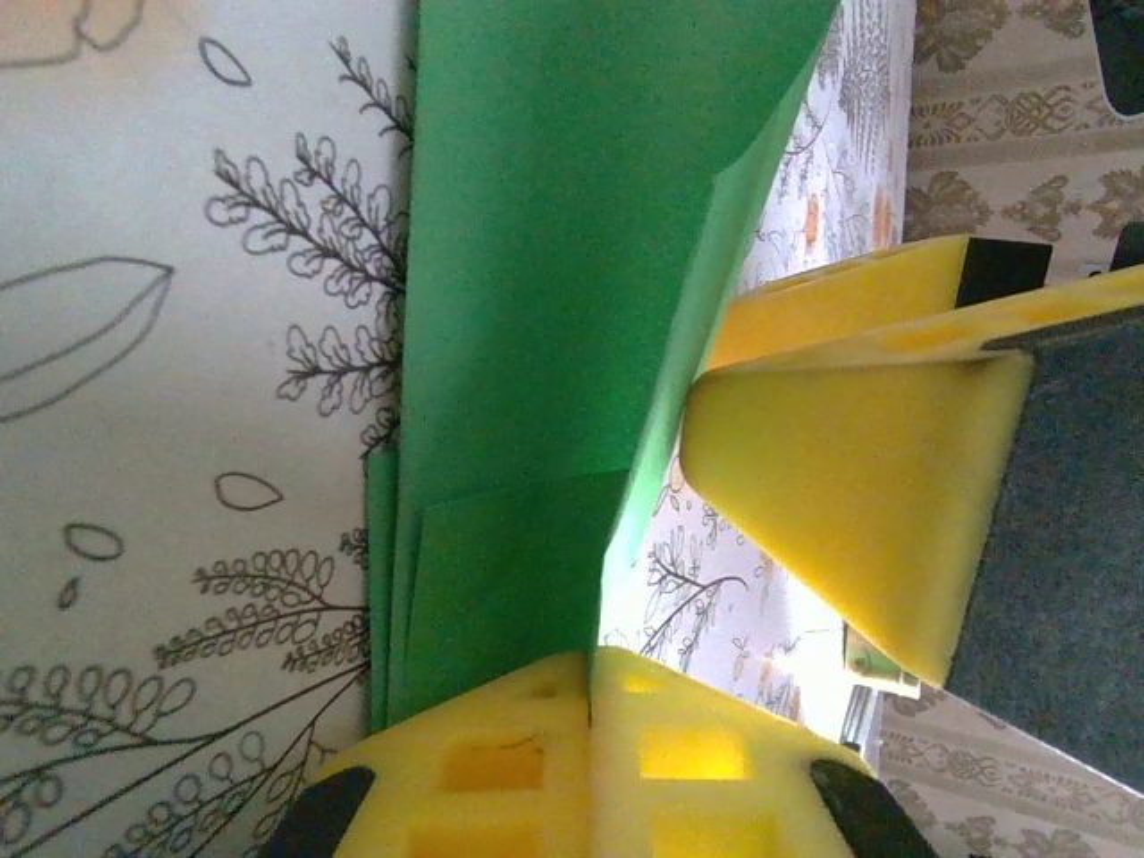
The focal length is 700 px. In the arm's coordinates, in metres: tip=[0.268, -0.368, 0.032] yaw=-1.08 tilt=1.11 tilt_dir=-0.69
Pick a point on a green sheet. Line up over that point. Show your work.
Green sheet: at (601, 138)
Where the gripper would land: (591, 684)
Offset right in the picture ≈ 0.008 m
Offset up in the picture ≈ 0.073 m
Picture right, in the arm's axes = (cos(yaw), sin(yaw)) = (cos(-1.08), sin(-1.08)) = (0.471, -0.882)
Picture up, in the arm's axes = (-sin(yaw), cos(yaw)) = (0.882, 0.471)
Move = offset right × picture right + offset up × picture up = 0.008 × (0.471, -0.882) + 0.073 × (0.882, 0.471) = (0.068, 0.027) m
Target = tip + move = (0.268, -0.368) + (0.068, 0.027) = (0.336, -0.341) m
Distance to move = √(0.068² + 0.027²) = 0.073 m
Lined up already (within 0.02 m)? 0.073 ≥ 0.02, so no
